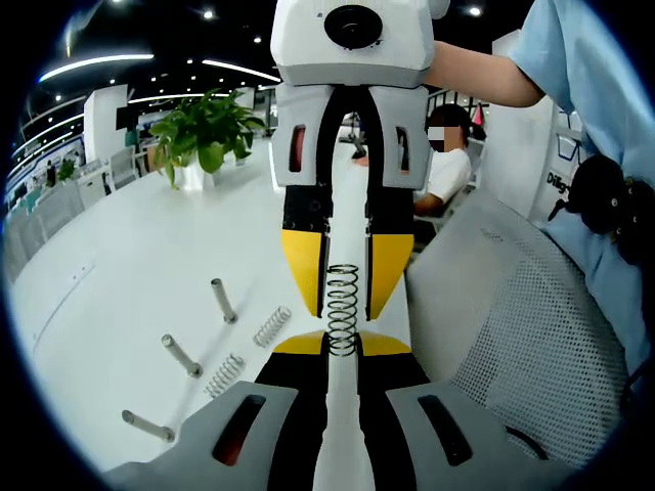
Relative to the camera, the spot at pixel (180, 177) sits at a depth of 53.5 centimeters.
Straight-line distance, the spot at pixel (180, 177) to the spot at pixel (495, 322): 79.6 centimeters.
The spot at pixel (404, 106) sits 9.5 centimeters from the camera.
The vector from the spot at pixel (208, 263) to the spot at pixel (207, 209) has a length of 22.4 centimeters.
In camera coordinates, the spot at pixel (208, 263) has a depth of 29.0 centimeters.
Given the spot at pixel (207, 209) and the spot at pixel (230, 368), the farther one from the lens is the spot at pixel (207, 209).
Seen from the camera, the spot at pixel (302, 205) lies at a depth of 10.5 centimeters.
